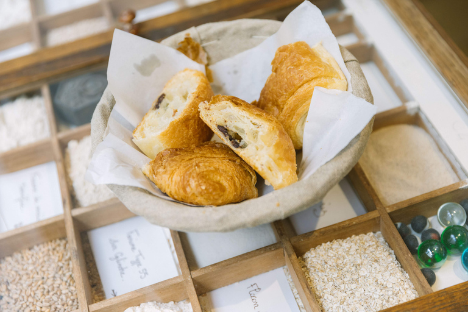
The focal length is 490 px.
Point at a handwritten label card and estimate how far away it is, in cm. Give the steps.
Pixel: (131, 255)
Endpoints: (92, 252), (175, 260)
Span in the image = sqrt((175 - 92)**2 + (260 - 252)**2) = 83 px
Actual span ~ 7.9 cm
Depth = focal length * actual span / span in the image = 490 * 7.9 / 83 = 46.6 cm
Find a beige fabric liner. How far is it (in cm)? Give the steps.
Pixel: (256, 207)
Endpoints: (139, 214), (356, 63)
Span in the image = sqrt((356 - 139)**2 + (214 - 63)**2) = 264 px
Actual span ~ 20.0 cm
Depth = focal length * actual span / span in the image = 490 * 20.0 / 264 = 37.1 cm
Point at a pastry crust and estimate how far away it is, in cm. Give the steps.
Pixel: (203, 175)
Endpoints: (144, 167), (256, 181)
Span in the image = sqrt((256 - 144)**2 + (181 - 167)**2) = 113 px
Actual span ~ 8.9 cm
Depth = focal length * actual span / span in the image = 490 * 8.9 / 113 = 38.6 cm
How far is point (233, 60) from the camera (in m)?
0.483
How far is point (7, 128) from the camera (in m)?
0.560
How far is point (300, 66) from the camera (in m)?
0.419
